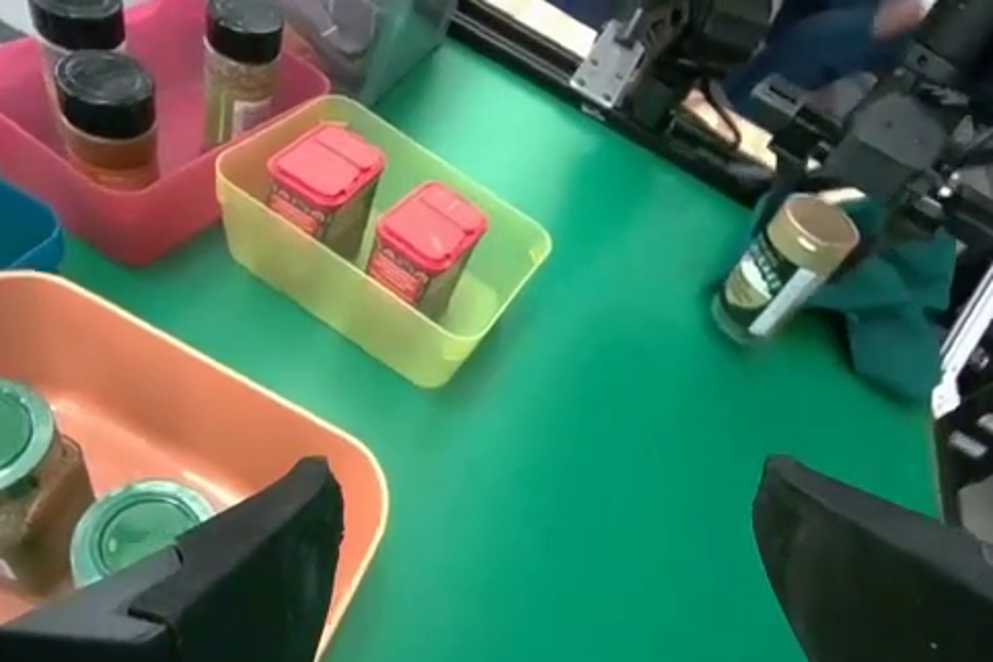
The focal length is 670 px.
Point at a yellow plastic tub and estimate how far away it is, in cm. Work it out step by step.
Pixel: (422, 346)
Edge pixels: (240, 142), (496, 318)
Size in the image = sqrt((496 - 240)^2 + (318 - 142)^2) = 311 px
True size ≈ 19.8 cm
Distance from the camera = focal length * true size / size in the image = 670 * 19.8 / 311 = 42.7 cm
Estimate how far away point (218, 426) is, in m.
0.317
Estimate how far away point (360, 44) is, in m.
0.479
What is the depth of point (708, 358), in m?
0.538
